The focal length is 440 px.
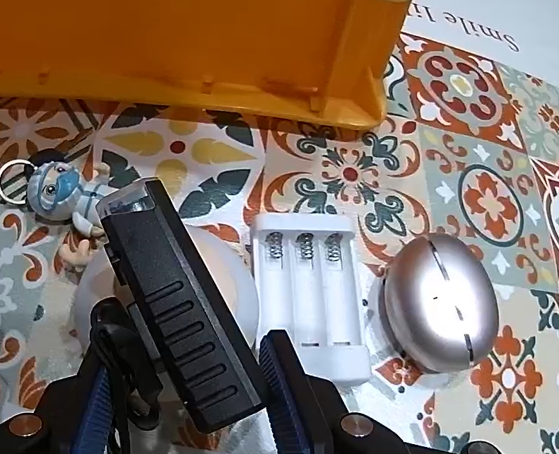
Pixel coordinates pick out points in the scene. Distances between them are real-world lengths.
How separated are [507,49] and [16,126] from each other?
1.308ft

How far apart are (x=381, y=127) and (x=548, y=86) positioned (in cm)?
21.3

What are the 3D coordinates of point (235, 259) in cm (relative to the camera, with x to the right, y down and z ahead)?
(-1.7, 1.3, 17.1)

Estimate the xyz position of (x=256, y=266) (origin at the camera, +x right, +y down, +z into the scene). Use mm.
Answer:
(-10, 17, 188)

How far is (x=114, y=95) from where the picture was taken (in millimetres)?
214

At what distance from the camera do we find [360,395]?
178mm

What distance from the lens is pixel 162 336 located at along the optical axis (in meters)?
0.103

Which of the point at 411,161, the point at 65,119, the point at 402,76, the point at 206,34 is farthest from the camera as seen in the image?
the point at 402,76

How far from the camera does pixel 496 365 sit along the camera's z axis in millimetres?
196

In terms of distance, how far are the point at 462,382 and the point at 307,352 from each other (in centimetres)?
8.5

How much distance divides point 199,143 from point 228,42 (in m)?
0.057

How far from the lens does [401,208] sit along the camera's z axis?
22.8cm

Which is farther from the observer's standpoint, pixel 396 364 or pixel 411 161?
pixel 411 161

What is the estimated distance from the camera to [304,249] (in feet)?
0.644

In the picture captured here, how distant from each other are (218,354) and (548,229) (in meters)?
0.239

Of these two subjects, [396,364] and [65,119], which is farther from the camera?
[65,119]

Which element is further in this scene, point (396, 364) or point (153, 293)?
point (396, 364)

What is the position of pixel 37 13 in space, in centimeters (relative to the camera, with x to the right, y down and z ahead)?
(-11.5, -11.0, 17.5)

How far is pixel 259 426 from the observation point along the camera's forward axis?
0.541 ft

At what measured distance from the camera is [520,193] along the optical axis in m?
0.253

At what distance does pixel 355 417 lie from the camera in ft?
0.272

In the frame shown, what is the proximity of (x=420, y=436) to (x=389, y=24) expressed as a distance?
7.78 inches

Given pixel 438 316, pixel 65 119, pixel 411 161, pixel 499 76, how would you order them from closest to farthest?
pixel 438 316 → pixel 65 119 → pixel 411 161 → pixel 499 76
